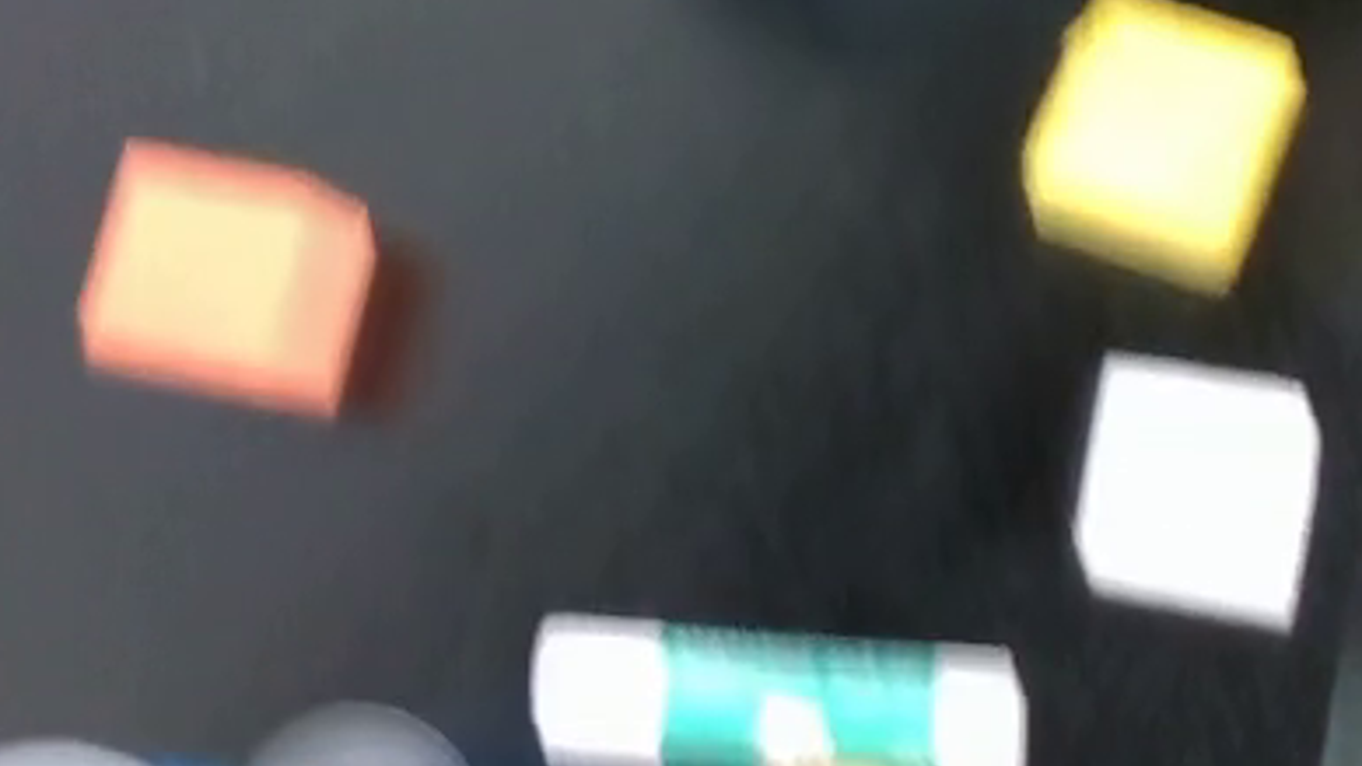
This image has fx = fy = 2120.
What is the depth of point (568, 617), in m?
0.398
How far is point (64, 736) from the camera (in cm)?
41.0
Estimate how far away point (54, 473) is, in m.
0.426
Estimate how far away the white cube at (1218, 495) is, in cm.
34.4
